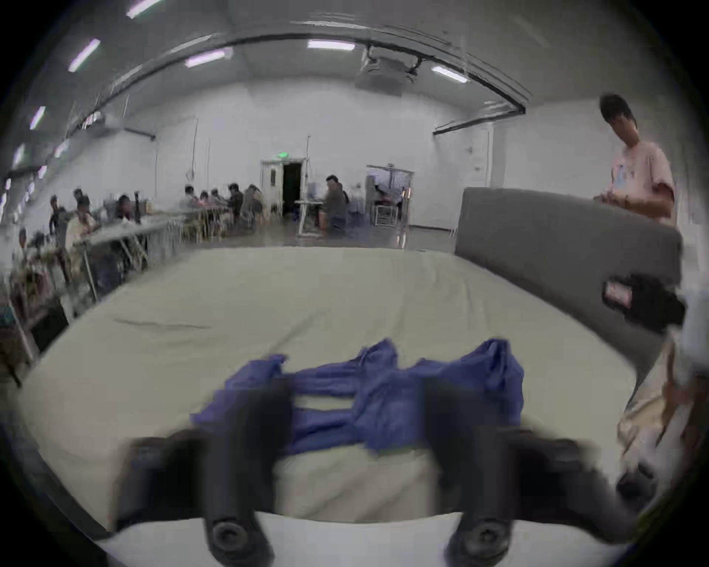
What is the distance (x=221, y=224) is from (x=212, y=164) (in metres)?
3.410

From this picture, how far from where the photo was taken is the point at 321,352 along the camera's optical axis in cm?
42.2

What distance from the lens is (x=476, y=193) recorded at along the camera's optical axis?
3.801 feet

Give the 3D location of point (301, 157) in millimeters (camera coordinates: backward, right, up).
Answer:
(-5781, -1708, 4056)

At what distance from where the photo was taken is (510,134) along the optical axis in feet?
16.042

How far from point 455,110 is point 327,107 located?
16.050ft

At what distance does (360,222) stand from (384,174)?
215.6 cm

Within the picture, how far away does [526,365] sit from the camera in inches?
14.53

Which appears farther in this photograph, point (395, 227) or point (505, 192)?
point (395, 227)

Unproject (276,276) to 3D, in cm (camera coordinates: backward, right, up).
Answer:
(-80.3, -31.3, 3.2)

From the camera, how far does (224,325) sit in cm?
46.6

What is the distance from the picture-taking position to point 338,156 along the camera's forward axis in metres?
5.992

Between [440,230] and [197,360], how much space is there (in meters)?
8.363

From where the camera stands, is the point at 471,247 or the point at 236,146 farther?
the point at 236,146

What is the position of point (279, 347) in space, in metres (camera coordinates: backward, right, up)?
(-0.421, -0.162, -0.137)

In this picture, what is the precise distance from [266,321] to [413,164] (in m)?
7.684

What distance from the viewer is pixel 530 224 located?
30.32 inches

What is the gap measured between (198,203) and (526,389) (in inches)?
214.55

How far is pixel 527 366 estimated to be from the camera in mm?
366

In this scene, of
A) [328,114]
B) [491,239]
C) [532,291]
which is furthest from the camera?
[328,114]

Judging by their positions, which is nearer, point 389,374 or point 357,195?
point 389,374

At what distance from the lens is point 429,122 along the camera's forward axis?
19.134ft

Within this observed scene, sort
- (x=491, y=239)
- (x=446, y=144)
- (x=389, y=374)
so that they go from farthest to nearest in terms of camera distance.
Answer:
(x=446, y=144), (x=491, y=239), (x=389, y=374)
